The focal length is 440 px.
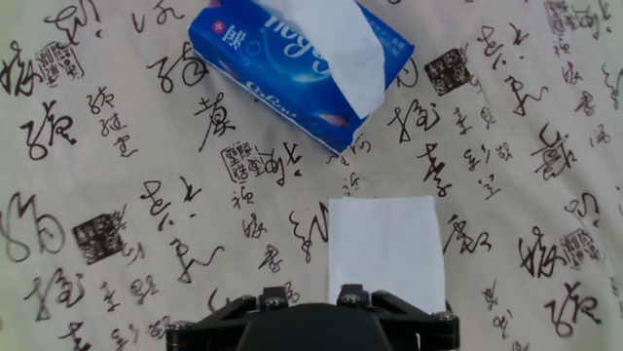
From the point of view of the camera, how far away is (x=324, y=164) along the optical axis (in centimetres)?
34.6

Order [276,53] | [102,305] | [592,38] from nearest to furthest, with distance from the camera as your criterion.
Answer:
[276,53], [102,305], [592,38]

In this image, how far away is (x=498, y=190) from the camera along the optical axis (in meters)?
0.35

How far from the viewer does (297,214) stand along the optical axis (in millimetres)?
341

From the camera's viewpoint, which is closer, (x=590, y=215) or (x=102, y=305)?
(x=102, y=305)

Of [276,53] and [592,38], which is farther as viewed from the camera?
[592,38]

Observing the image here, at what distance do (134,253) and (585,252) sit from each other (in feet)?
1.16

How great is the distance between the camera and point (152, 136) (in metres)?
0.33

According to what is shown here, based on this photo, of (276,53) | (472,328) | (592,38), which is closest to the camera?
(276,53)

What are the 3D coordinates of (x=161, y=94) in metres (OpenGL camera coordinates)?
(-0.118, 0.067, -0.338)

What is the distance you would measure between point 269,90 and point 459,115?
0.517ft

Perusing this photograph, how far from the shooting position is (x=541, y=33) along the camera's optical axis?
37.3 cm

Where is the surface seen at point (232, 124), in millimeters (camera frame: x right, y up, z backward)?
(-65, 45, -341)

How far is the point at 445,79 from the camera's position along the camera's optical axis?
1.184 feet

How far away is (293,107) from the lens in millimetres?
310

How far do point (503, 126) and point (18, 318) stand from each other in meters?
0.40

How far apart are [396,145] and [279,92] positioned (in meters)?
0.11

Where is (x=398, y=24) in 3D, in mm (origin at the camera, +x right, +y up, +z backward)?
(68, 129, -362)

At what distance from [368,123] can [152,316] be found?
0.22 meters

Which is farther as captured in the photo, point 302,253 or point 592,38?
point 592,38

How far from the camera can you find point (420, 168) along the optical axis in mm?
353

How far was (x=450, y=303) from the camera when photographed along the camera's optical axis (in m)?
0.35

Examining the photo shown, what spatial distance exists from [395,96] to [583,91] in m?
0.16
